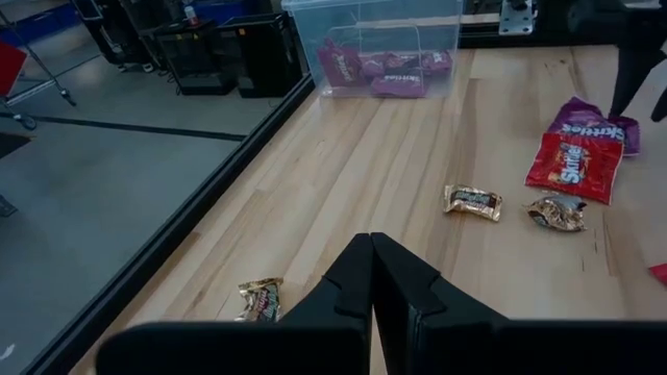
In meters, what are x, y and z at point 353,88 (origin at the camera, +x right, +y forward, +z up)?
(0.028, 0.526, 0.160)

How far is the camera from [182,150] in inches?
88.48

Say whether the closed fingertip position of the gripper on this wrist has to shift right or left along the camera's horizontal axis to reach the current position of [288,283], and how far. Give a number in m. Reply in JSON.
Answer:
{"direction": "left", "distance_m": 0.052}

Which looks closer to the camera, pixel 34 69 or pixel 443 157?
pixel 443 157

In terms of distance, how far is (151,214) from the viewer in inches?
70.72

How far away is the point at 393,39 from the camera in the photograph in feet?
1.482

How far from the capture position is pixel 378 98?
52.0 cm

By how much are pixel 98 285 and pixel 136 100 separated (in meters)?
2.172

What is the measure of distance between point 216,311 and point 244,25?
7.958 ft

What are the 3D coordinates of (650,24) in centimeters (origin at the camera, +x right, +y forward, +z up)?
(25.8, 27.4, 13.6)

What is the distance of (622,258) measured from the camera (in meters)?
0.259

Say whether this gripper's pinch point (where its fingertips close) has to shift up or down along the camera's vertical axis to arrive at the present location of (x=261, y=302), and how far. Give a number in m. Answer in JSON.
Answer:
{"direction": "down", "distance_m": 0.071}

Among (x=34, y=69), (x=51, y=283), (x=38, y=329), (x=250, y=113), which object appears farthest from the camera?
(x=34, y=69)

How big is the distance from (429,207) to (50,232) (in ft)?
7.450

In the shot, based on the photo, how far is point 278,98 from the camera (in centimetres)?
261.9

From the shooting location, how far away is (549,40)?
1.791ft

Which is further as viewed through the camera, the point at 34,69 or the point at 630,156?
the point at 34,69

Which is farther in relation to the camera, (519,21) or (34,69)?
(34,69)

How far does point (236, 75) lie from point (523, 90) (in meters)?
2.666

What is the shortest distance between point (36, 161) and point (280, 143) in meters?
3.001

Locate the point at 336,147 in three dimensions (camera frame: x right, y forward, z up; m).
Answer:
(0.001, 0.442, 0.056)

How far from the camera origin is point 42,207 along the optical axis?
2057mm

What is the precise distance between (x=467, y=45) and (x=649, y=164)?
1.196ft

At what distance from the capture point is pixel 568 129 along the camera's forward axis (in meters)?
0.363

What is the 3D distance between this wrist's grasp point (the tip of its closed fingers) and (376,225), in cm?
22.4

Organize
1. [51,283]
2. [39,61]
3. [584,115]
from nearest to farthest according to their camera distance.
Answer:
1. [584,115]
2. [51,283]
3. [39,61]

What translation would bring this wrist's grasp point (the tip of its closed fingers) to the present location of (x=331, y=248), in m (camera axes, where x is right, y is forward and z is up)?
(-0.014, 0.210, -0.036)
